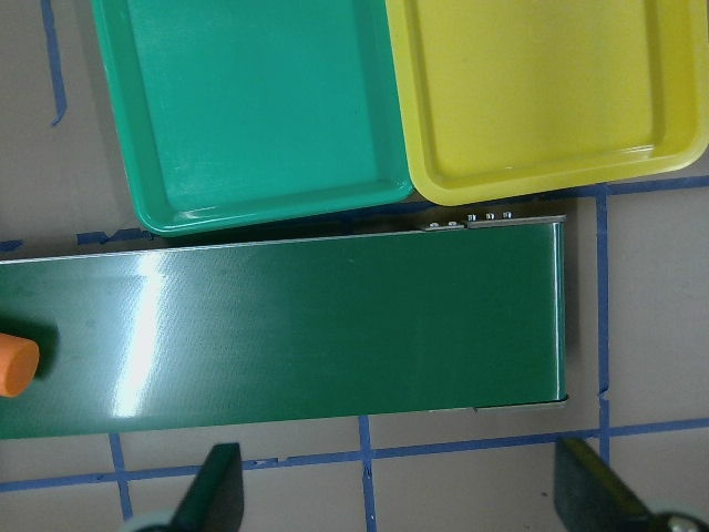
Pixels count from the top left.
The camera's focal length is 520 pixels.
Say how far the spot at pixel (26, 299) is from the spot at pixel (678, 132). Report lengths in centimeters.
56.8

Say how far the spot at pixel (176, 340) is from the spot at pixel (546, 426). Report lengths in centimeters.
35.7

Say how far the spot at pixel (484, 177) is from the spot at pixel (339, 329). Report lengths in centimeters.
18.7

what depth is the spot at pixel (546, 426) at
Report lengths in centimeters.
50.5

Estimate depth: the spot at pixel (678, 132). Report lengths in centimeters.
45.0

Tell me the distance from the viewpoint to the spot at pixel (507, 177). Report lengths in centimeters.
44.8

